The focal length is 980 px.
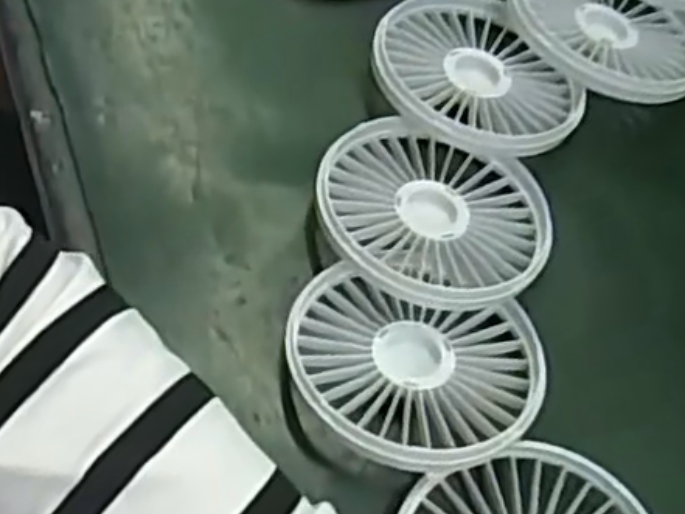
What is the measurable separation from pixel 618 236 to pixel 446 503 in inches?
5.74

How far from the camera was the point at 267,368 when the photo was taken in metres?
0.354

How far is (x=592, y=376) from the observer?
392mm

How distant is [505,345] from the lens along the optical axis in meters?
0.361

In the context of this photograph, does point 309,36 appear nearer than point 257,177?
No

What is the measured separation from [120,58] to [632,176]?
0.222 metres

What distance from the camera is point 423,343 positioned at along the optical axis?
356 mm

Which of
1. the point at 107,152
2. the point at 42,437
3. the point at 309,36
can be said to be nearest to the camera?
the point at 42,437

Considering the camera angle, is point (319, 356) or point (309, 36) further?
point (309, 36)

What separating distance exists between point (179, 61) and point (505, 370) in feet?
0.609

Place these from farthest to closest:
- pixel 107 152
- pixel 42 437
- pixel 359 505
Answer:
pixel 107 152, pixel 359 505, pixel 42 437

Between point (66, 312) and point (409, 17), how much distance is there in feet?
0.720

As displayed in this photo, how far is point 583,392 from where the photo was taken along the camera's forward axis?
0.386m

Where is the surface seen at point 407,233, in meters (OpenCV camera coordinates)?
(0.024, -0.009, 0.370)

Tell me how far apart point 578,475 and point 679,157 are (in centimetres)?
16.5

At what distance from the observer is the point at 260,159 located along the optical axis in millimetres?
394

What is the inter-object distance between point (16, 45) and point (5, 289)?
17.3 cm

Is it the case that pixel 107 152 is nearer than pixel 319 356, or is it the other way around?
pixel 319 356

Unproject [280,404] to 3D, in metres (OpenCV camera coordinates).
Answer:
(-0.022, 0.053, 0.350)

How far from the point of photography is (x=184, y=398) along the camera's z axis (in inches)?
11.07

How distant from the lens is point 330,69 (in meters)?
0.419

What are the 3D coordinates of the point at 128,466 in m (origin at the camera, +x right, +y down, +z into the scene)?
(-0.058, 0.056, 0.260)

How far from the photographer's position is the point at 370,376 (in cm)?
34.4
